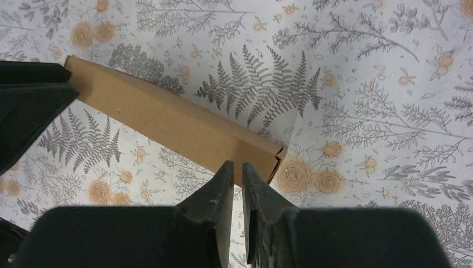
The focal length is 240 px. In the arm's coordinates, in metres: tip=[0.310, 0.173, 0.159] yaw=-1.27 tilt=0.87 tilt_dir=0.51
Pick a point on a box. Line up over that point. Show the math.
Box: pixel (204, 137)
Going straight down, the gripper lands at: (244, 162)
Offset right in the picture: about -0.029 m
Offset up in the picture: about 0.017 m
Picture right, in the arm's axes = (cos(yaw), sin(yaw)) = (cos(-1.27), sin(-1.27)) = (0.296, -0.955)
Picture up, in the arm's axes = (-sin(yaw), cos(yaw)) = (0.955, 0.296)
Move = offset right * picture right + offset up * picture up = -0.029 * (0.296, -0.955) + 0.017 * (0.955, 0.296) = (0.008, 0.033) m
Goal = tip + move = (0.310, 0.173) + (0.008, 0.033) = (0.318, 0.206) m
Length of the move = sqrt(0.008^2 + 0.033^2) = 0.034 m
Lined up before moving (within 0.02 m)? 0.034 >= 0.02, so no
